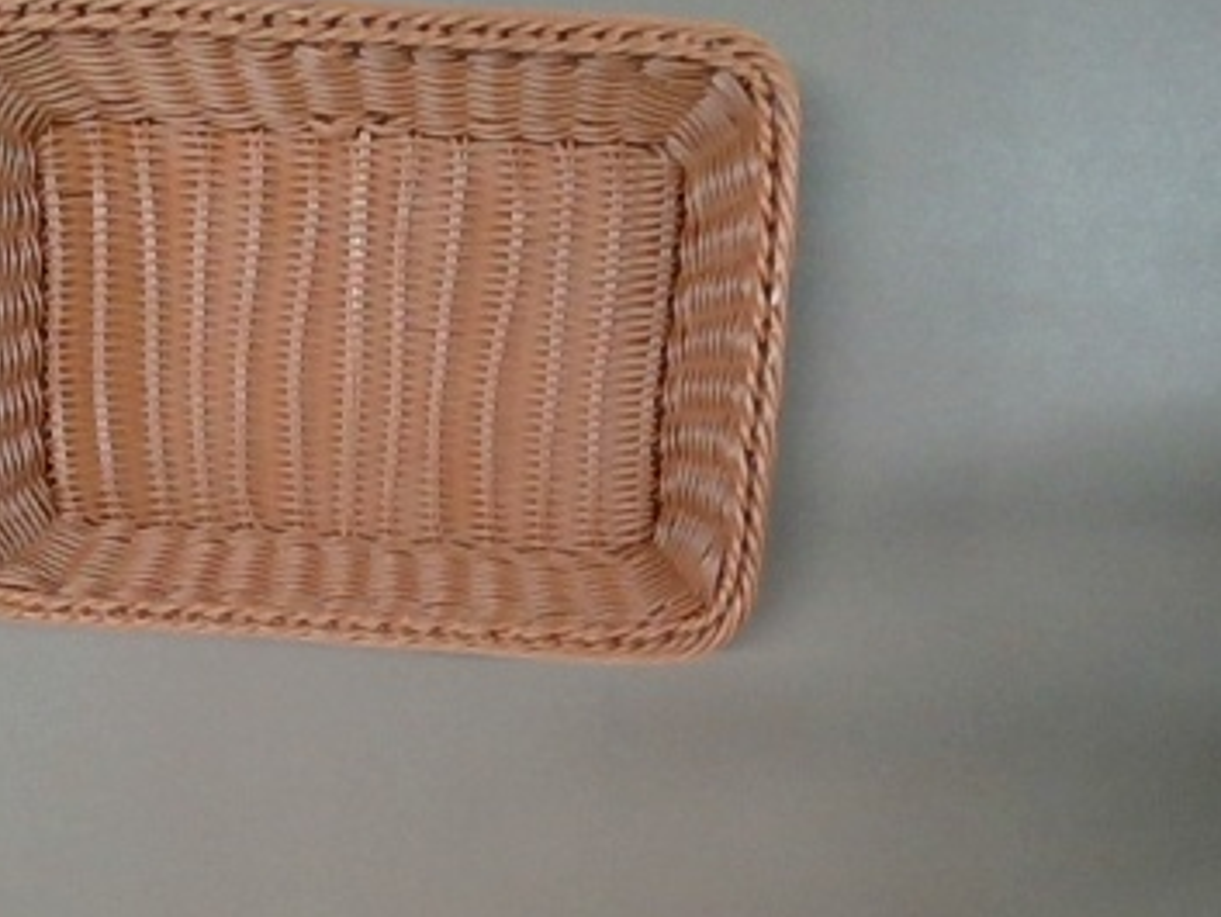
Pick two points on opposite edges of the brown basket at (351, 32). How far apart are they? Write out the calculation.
Physical size ≈ 24.5 cm
Edges: (323, 636), (358, 8)
Apparent size = √((358 - 323)² + (636 - 8)²) = 629 px
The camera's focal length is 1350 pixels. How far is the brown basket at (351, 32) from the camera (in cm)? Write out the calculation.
Distance = focal length · physical size / apparent size = 1350 · 24.5 / 629 = 52.6 cm
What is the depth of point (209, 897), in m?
0.654
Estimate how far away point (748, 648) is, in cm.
61.7
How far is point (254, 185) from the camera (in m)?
0.575
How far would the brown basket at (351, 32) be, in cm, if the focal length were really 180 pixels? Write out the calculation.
Distance = focal length · physical size / apparent size = 180 · 24.5 / 629 = 7.0 cm
